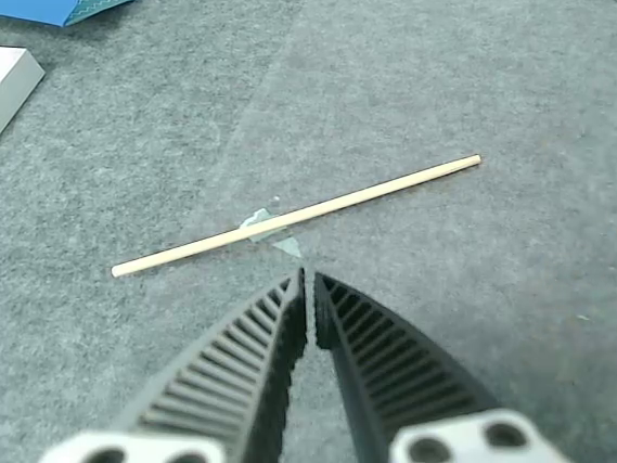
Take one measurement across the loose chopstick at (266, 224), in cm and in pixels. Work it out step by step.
Actual size ≈ 19.3 cm
Edges: (111, 273), (480, 159)
Apparent size = sqrt((480 - 111)^2 + (273 - 159)^2) = 386 px
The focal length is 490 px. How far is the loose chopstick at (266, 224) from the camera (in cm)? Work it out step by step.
Distance from the camera = focal length * actual size / apparent size = 490 * 19.3 / 386 = 24.5 cm
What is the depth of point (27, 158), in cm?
29.1
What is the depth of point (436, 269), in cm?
22.5
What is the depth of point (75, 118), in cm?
30.6
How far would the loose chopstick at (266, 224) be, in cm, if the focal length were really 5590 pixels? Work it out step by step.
Distance from the camera = focal length * actual size / apparent size = 5590 * 19.3 / 386 = 279.5 cm
